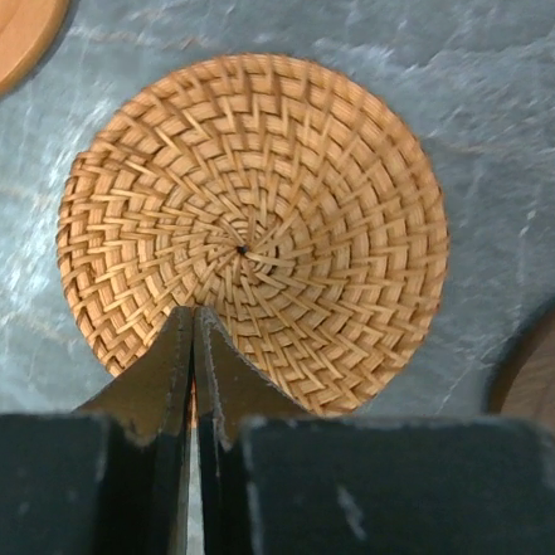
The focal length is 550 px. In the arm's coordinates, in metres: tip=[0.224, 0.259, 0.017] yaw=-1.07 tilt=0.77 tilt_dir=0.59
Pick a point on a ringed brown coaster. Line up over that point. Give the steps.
Ringed brown coaster: pixel (251, 205)
Spot straight below the gripper: (198, 308)
Error right in the image ≈ 0.015 m
Error up in the image ≈ 0.030 m
Image right, in the arm's axes = (cos(yaw), sin(yaw)) = (cos(-1.07), sin(-1.07)) = (0.480, -0.877)
Image up, in the arm's axes = (-sin(yaw), cos(yaw)) = (0.877, 0.480)
Move = error right × image right + error up × image up = 0.015 × (0.480, -0.877) + 0.030 × (0.877, 0.480) = (0.034, 0.001) m
New position = tip + move = (0.224, 0.259) + (0.034, 0.001) = (0.258, 0.260) m
Length of the move = √(0.034² + 0.001²) = 0.034 m
Lined up before moving (within 0.02 m)? 0.034 ≥ 0.02, so no
